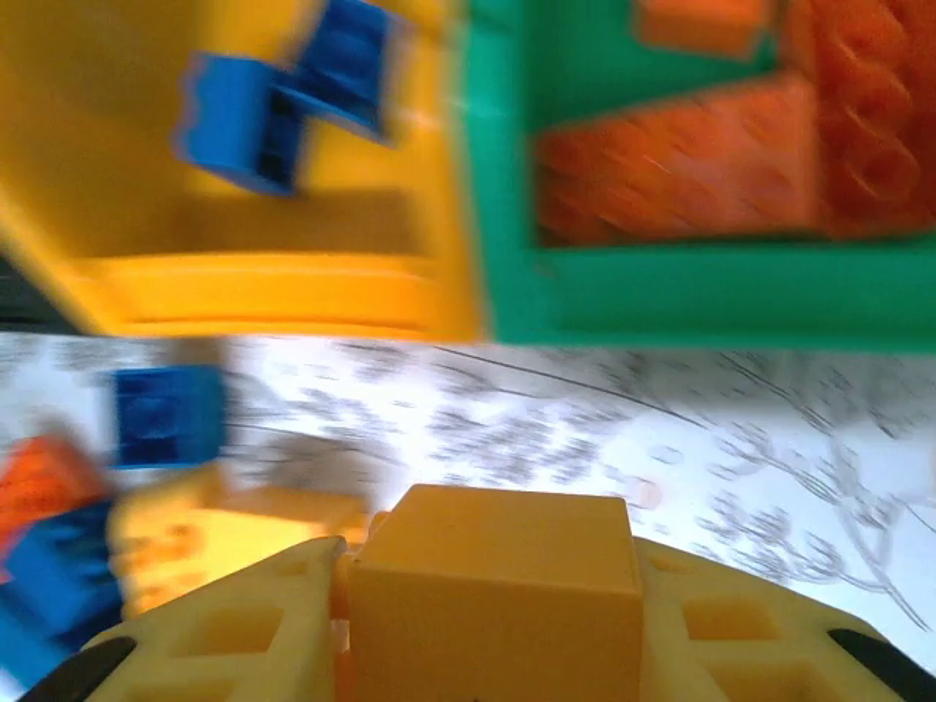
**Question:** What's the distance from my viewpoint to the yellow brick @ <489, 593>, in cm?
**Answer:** Around 7.1 centimeters

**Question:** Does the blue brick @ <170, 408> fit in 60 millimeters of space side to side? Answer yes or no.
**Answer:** Yes

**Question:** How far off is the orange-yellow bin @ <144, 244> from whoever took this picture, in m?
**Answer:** Around 0.174 meters

